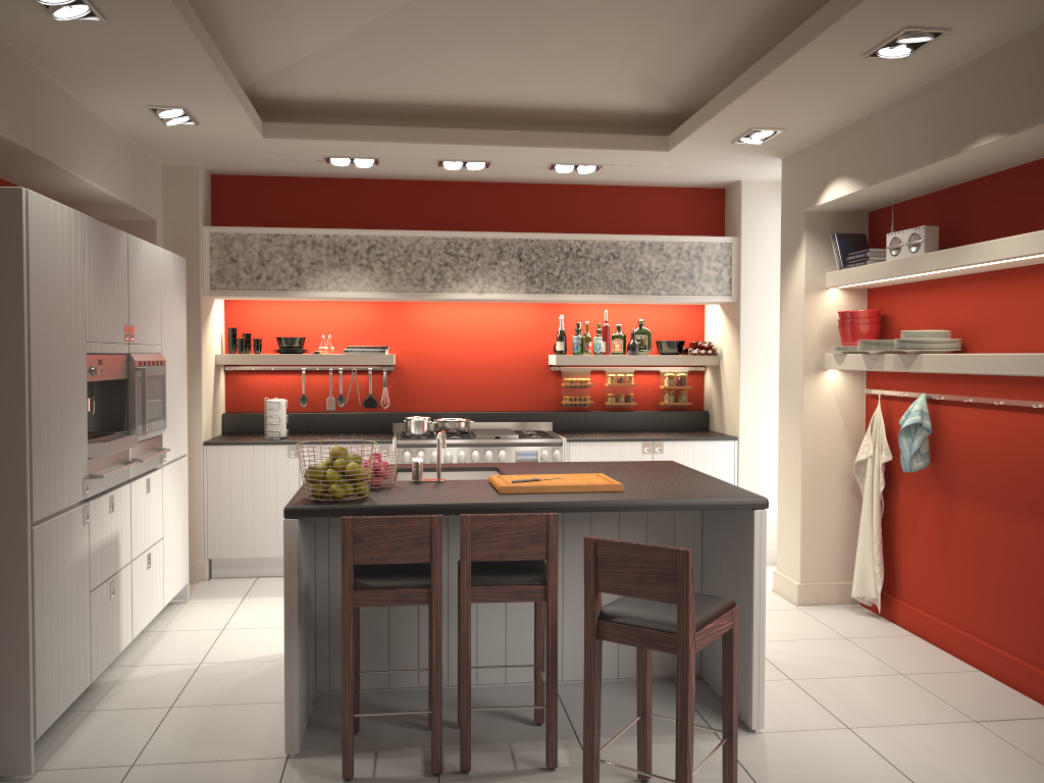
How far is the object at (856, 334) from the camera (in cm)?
573.2
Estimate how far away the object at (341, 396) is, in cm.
742.4
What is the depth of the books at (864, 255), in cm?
553.9
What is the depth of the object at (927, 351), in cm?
495.1
